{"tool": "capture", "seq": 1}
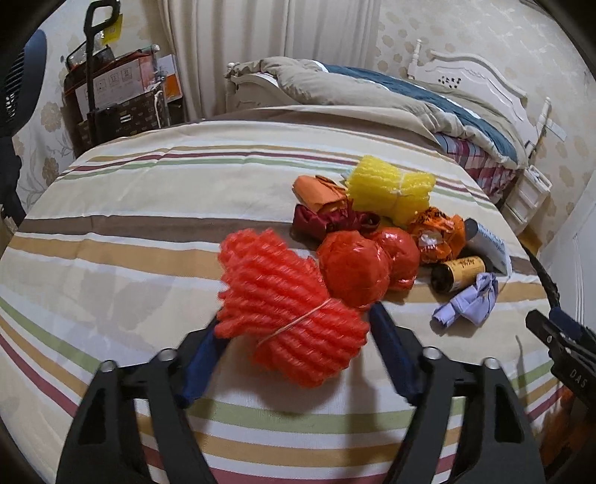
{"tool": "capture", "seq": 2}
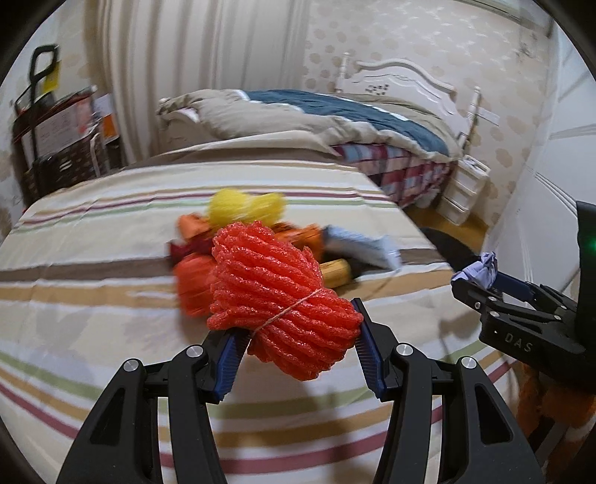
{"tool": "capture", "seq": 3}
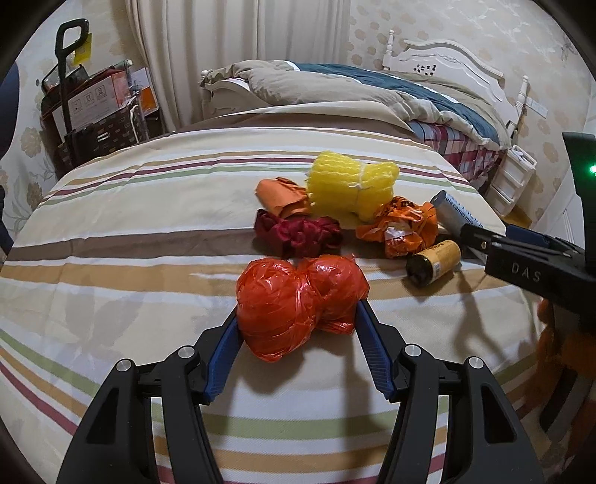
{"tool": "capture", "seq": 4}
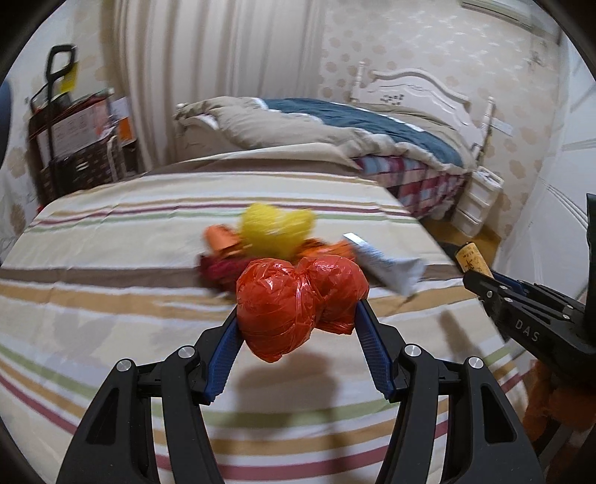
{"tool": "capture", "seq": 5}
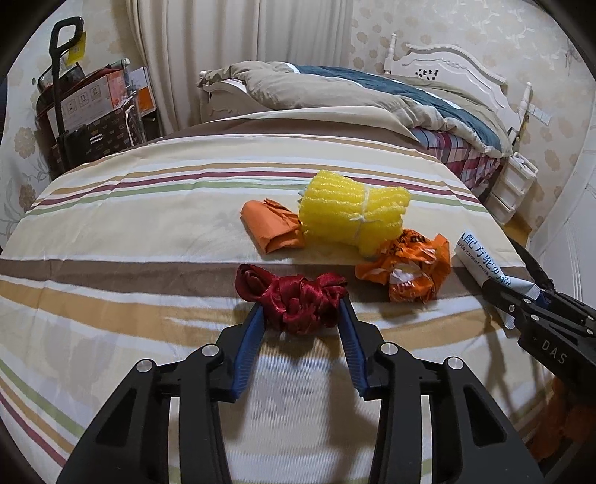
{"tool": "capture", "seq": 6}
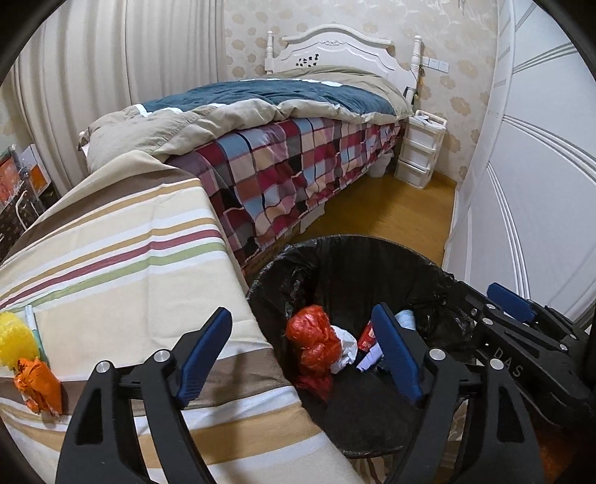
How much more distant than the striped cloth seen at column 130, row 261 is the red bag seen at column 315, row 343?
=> By about 6.7 cm.
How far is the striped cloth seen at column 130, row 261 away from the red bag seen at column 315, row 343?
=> Roughly 20.8 cm in a straight line.
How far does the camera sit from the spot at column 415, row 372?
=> I'd estimate 6.5 cm.
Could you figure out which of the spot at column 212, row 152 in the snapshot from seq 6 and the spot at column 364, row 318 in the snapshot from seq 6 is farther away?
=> The spot at column 212, row 152 in the snapshot from seq 6 is the farther one.
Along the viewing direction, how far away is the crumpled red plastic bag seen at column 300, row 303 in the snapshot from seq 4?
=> 9.8 cm, roughly.
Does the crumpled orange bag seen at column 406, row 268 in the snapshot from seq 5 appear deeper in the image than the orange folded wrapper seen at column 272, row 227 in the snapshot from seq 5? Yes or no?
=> No.
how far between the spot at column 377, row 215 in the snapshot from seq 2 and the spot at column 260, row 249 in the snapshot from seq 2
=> roughly 24.8 cm
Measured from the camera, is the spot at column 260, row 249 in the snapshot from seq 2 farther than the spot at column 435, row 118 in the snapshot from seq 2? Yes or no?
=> No.
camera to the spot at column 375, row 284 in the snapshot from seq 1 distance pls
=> That's 11.7 cm.
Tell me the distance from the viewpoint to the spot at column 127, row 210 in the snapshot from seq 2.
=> About 25.1 cm from the camera.
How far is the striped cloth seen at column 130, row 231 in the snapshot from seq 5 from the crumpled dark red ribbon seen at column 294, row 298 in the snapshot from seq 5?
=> Around 16.7 cm, point to point.
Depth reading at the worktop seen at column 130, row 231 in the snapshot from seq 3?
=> It's roughly 17.6 cm from the lens.
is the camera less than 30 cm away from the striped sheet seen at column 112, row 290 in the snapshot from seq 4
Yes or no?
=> Yes.
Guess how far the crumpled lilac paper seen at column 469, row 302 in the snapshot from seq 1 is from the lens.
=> Looks like 12.7 cm.
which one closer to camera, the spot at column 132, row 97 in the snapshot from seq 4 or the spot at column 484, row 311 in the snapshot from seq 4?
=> The spot at column 484, row 311 in the snapshot from seq 4 is nearer the lens.
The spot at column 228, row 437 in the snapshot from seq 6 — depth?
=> Roughly 8.7 cm.
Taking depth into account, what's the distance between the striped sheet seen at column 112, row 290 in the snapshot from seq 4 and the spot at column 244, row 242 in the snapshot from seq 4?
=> Just about 15.5 cm.
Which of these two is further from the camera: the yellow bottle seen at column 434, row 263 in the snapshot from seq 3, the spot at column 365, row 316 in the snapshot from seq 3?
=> The yellow bottle seen at column 434, row 263 in the snapshot from seq 3, it's more distant.
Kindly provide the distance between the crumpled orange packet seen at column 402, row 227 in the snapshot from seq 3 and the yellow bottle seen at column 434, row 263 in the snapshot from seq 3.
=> Around 3.4 cm.
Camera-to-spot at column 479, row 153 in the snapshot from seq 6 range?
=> It's about 105.1 cm away.
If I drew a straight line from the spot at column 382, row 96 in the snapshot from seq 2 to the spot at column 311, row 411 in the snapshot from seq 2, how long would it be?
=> roughly 238.0 cm
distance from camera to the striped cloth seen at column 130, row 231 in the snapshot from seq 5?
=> Depth: 16.8 cm.
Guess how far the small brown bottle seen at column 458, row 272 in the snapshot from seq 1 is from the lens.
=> Its depth is about 13.8 cm.
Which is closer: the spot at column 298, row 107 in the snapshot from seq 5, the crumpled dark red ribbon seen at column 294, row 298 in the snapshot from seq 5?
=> The crumpled dark red ribbon seen at column 294, row 298 in the snapshot from seq 5, by the look of it.
